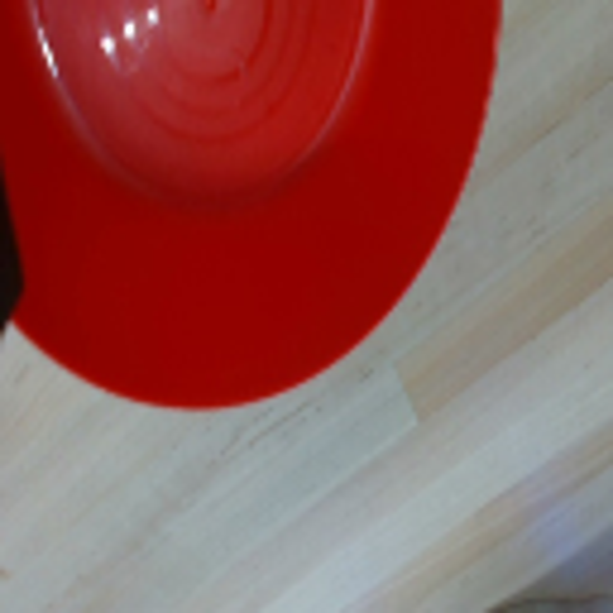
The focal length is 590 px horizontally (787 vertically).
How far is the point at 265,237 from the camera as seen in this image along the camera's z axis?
0.169 meters

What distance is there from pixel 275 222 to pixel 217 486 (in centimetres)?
10.4

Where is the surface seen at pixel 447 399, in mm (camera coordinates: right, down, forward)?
(60, 30, 253)

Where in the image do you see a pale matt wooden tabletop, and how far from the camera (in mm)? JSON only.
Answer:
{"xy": [457, 481], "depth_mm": 283}

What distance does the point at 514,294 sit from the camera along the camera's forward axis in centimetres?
23.4

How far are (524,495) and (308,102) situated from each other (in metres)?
0.212

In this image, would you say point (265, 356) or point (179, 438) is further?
point (179, 438)

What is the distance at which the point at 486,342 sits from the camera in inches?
9.55

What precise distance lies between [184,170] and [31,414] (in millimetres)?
86

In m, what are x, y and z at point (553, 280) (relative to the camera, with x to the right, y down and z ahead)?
(0.097, -0.007, 0.236)

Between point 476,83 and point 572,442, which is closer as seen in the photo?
point 476,83

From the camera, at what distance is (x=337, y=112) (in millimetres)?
170

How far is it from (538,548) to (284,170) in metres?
0.248

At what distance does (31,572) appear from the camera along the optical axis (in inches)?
9.31

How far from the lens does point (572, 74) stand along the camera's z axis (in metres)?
0.193

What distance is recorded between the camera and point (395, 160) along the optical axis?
15.9 cm

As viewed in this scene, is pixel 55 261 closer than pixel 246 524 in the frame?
Yes

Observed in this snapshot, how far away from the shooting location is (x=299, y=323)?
0.161 m
